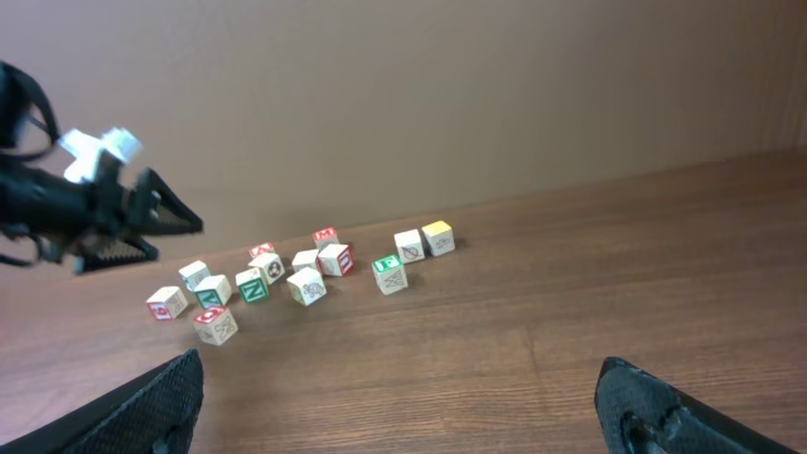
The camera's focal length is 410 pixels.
Q: Nudging the bee-marked cube @ (214, 323) sideways with fingers on its left side in the camera's view: toward the gripper or away from the gripper?
A: Toward the gripper.
Q: Which direction, right or left, in the camera's frame, would you tell someone to slide the gripper so it sits level with the bee-marked cube @ (214, 323) side to side?
A: Left.
